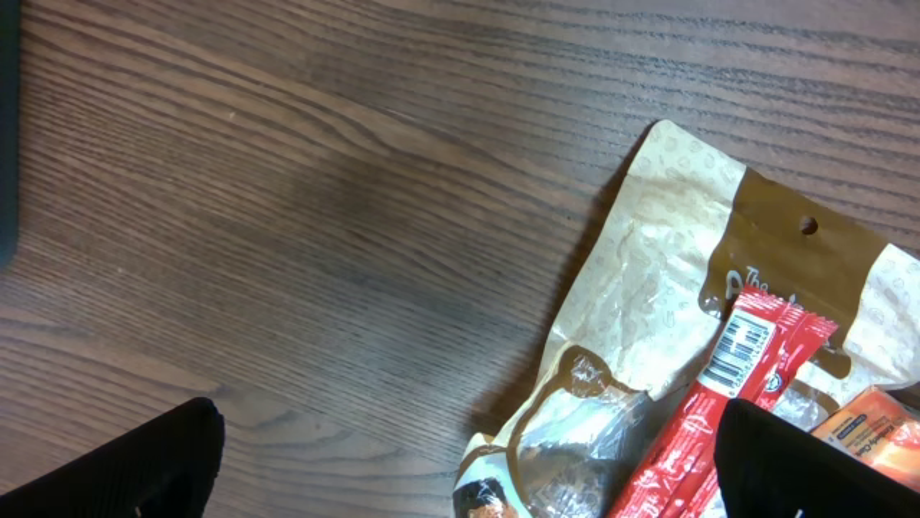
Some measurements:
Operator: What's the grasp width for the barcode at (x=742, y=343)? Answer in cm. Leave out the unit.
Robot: 1.5
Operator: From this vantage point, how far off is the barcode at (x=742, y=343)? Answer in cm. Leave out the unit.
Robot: 17.4
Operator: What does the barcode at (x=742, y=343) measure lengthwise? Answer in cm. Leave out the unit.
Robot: 3.2
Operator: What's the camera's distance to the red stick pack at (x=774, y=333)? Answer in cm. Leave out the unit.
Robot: 17.2
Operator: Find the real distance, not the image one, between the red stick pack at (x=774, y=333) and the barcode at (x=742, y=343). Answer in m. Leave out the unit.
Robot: 0.012
